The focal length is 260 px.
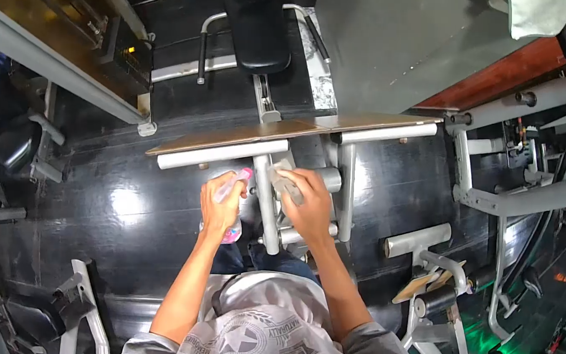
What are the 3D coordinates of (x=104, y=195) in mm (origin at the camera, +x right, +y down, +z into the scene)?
(-1039, 113, 1231)

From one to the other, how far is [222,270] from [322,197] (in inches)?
13.82

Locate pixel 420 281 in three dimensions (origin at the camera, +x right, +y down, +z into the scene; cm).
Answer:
(75.0, 55.5, 115.0)

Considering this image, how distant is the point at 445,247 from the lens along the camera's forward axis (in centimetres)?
134.5

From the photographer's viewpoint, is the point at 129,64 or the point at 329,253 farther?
the point at 129,64

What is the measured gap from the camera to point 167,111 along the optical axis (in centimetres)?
130.9

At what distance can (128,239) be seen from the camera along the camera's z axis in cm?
124.4

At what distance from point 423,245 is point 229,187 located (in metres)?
1.342

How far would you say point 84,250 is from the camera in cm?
118.2

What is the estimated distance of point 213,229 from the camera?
41.2 centimetres

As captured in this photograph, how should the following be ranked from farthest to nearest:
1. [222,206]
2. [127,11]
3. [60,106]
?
[60,106] → [127,11] → [222,206]

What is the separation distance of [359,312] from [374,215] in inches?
42.71

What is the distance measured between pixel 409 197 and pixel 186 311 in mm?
1446

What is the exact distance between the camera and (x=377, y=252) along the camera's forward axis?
139.4cm

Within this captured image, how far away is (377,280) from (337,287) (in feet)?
3.602

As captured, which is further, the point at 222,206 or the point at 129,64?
the point at 129,64

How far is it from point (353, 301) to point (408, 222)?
120.1cm

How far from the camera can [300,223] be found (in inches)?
17.54

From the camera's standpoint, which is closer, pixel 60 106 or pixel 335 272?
pixel 335 272

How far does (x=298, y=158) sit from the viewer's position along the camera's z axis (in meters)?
1.359

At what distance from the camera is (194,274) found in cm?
36.6

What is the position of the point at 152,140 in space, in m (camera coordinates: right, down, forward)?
(-0.705, -0.199, 1.255)

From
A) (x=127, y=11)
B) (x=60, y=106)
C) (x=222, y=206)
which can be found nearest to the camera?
(x=222, y=206)
